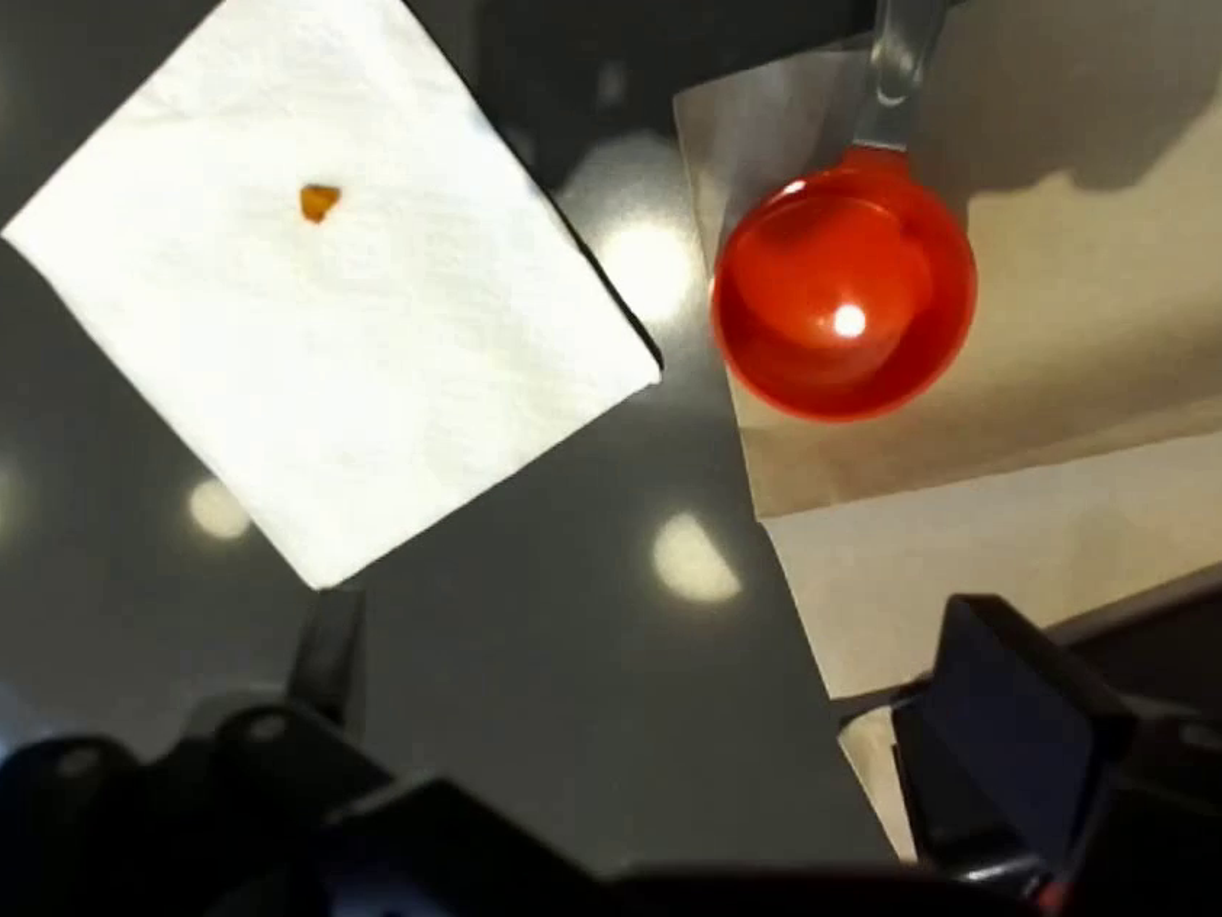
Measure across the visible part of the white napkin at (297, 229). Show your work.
Actual size ≈ 16.0 cm
Edges: (159, 69), (510, 474)
Apparent size = √((510 − 159)² + (474 − 69)²) = 536 px
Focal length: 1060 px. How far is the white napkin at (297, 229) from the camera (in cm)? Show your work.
Depth = focal length × actual size / apparent size = 1060 × 16.0 / 536 = 31.6 cm
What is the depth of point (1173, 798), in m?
0.099
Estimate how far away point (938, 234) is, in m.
0.257
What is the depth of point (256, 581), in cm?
38.9
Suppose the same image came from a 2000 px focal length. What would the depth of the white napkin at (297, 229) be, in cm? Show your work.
Depth = focal length × actual size / apparent size = 2000 × 16.0 / 536 = 59.7 cm
